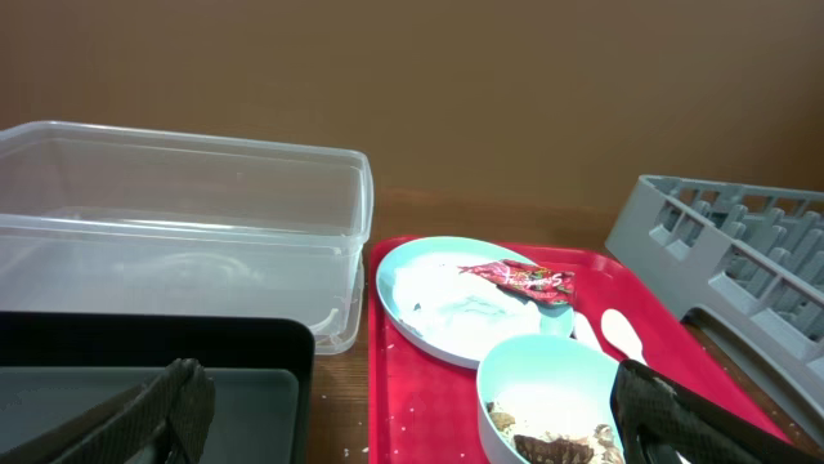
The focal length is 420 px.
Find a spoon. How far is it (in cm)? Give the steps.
Location: (616, 328)
Endpoints: (603, 315), (642, 354)
Size in the image = √((642 − 603)² + (354 − 315)²) = 55 px
True size ≈ 4.7 cm
Distance from the camera = focal length × true size ÷ size in the image = 420 × 4.7 ÷ 55 = 35.9 cm
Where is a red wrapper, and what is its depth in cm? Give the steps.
Location: (536, 282)
Endpoints: (459, 269), (573, 291)
Size in the image = √((573 − 459)² + (291 − 269)²) = 116 px
True size ≈ 11.2 cm
Distance from the camera = focal length × true size ÷ size in the image = 420 × 11.2 ÷ 116 = 40.6 cm
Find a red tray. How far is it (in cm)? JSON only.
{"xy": [421, 388], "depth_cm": 30.7}
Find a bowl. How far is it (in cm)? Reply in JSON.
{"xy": [542, 366], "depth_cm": 31.0}
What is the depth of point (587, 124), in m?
0.61
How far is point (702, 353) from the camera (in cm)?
36.6
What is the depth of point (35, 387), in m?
0.26
